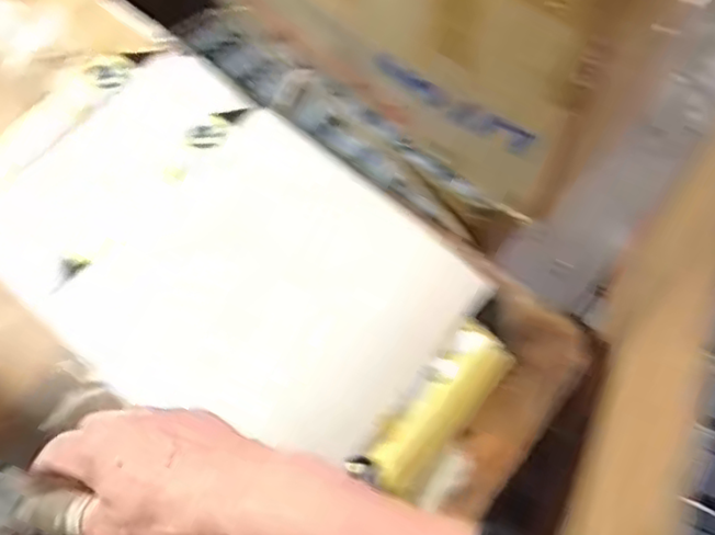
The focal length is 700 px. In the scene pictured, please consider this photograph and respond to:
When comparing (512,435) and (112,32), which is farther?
(112,32)

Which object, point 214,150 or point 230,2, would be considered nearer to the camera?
point 214,150

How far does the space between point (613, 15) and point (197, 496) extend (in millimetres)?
547

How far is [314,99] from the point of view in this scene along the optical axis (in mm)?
1075

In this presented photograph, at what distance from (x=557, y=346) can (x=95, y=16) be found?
582 mm

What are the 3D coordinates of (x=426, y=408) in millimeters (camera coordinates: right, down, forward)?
(54, 111, 551)

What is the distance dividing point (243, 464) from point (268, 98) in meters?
0.887

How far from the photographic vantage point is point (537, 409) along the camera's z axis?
0.588 meters

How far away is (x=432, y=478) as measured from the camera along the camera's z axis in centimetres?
55.0

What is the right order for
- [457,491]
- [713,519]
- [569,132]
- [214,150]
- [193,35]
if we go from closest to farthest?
[457,491]
[214,150]
[713,519]
[569,132]
[193,35]

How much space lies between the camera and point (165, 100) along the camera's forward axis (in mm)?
636

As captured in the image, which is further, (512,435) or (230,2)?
(230,2)

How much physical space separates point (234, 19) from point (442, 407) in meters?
0.797

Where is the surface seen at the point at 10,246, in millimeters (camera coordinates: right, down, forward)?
(-296, -18, 596)

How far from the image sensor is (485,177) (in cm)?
100.7

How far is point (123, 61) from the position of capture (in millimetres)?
661

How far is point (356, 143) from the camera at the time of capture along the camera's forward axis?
3.376 feet

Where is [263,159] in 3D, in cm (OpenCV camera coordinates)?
(-8.4, -9.7, 62.5)

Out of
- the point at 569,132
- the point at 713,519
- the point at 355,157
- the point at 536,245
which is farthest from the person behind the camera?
the point at 536,245

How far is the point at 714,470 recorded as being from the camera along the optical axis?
2.331 ft

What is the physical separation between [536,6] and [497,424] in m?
0.382

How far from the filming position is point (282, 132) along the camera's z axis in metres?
0.633

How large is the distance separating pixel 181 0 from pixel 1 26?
74.5cm
